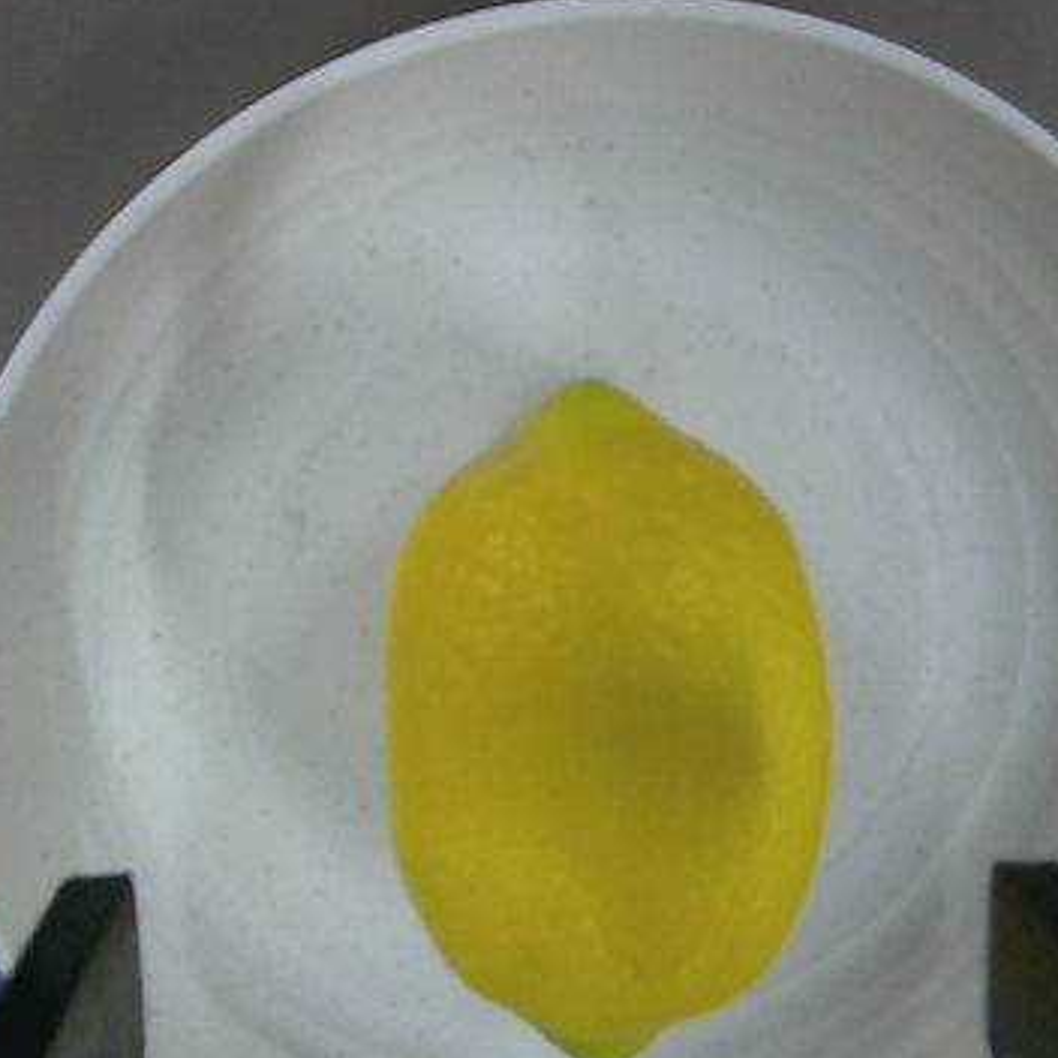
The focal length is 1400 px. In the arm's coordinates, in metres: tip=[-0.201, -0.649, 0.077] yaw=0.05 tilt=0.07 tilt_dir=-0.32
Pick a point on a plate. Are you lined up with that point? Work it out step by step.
Plate: at (740, 214)
Going straight down, the gripper lands at: (543, 860)
Gap right in the picture: about 0.038 m
Gap up in the picture: about 0.077 m
Picture right, in the arm's axes = (cos(yaw), sin(yaw)) = (cos(0.05), sin(0.05)) = (0.999, 0.050)
Picture up, in the arm's axes = (-sin(yaw), cos(yaw)) = (-0.050, 0.999)
Move = gap right * picture right + gap up * picture up = 0.038 * (0.999, 0.050) + 0.077 * (-0.050, 0.999) = (0.034, 0.079) m
New position = tip + move = (-0.201, -0.649) + (0.034, 0.079) = (-0.167, -0.570) m
Distance to move = sqrt(0.034^2 + 0.079^2) = 0.086 m
Lined up (within 0.02 m)? 0.086 >= 0.02, so no
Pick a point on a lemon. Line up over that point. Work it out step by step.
Lemon: at (608, 713)
Going straight down, the gripper lands at: (543, 860)
Gap right in the picture: about 0.008 m
Gap up in the picture: about 0.019 m
Picture right, in the arm's axes = (cos(yaw), sin(yaw)) = (cos(0.05), sin(0.05)) = (0.999, 0.050)
Picture up, in the arm's axes = (-sin(yaw), cos(yaw)) = (-0.050, 0.999)
Move = gap right * picture right + gap up * picture up = 0.008 * (0.999, 0.050) + 0.019 * (-0.050, 0.999) = (0.007, 0.019) m
New position = tip + move = (-0.201, -0.649) + (0.007, 0.019) = (-0.194, -0.630) m
Distance to move = sqrt(0.007^2 + 0.019^2) = 0.02025 m
Already lined up (within 0.02 m)? 0.02025 >= 0.02, so no
